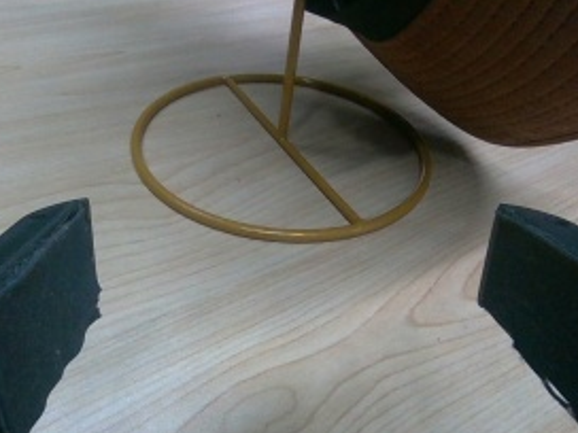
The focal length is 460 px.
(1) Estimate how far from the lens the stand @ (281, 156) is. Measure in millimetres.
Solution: approx. 248 millimetres
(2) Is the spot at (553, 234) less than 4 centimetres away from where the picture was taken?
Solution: no
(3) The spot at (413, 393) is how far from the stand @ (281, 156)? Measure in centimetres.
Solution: approx. 13.8 centimetres
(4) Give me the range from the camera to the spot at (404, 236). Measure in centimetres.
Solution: approx. 21.0 centimetres
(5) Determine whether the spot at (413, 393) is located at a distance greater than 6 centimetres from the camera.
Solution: yes
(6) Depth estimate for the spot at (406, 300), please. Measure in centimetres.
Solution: approx. 18.2 centimetres
